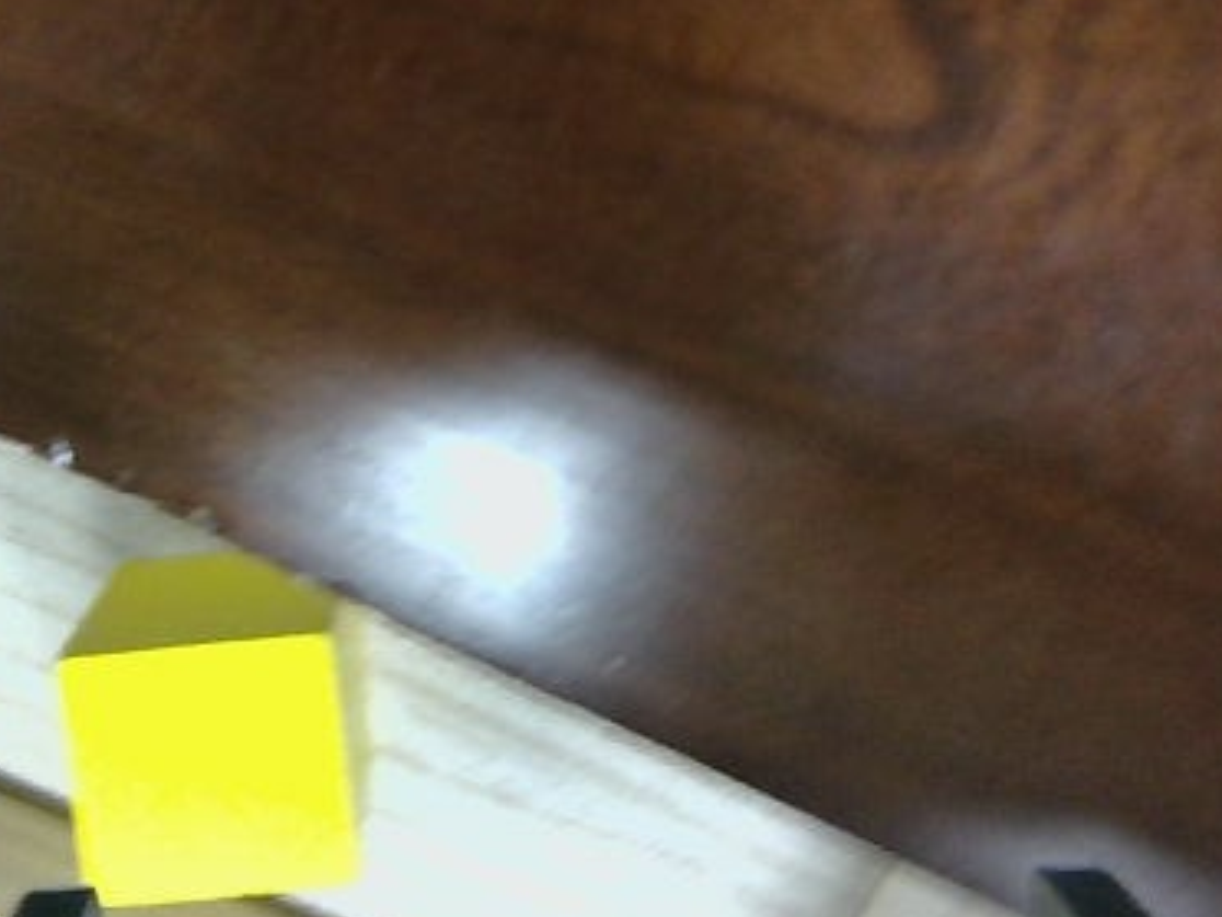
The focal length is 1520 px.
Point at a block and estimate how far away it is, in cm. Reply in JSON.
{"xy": [211, 688], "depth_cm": 27.3}
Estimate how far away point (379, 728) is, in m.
0.33
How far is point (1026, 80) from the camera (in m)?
0.21
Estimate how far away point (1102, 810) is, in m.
0.23
